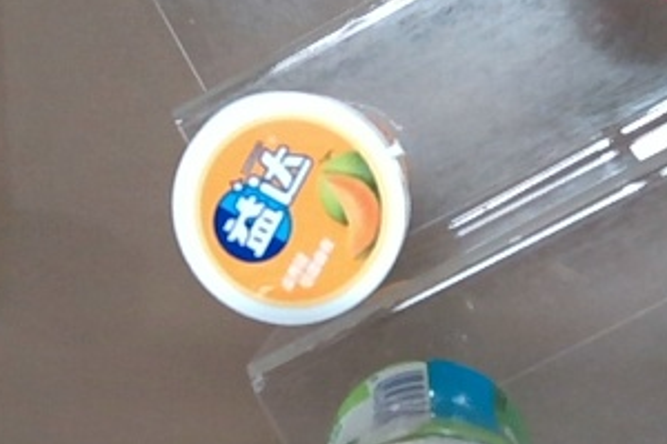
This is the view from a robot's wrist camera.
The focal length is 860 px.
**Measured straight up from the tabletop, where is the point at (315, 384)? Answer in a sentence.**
It's 0.146 m up.

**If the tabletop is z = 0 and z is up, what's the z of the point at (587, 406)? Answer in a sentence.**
Its height is 0.142 m.

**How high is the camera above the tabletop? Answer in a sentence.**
The camera is at 0.366 m.

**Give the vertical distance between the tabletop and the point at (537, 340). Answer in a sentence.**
It's 0.140 m up.

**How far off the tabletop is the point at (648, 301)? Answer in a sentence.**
It's 0.141 m up.

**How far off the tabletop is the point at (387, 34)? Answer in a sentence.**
Its height is 0.000 m.

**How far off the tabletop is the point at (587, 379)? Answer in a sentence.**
Its height is 0.141 m.

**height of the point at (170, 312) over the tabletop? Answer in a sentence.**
It's 0.000 m up.

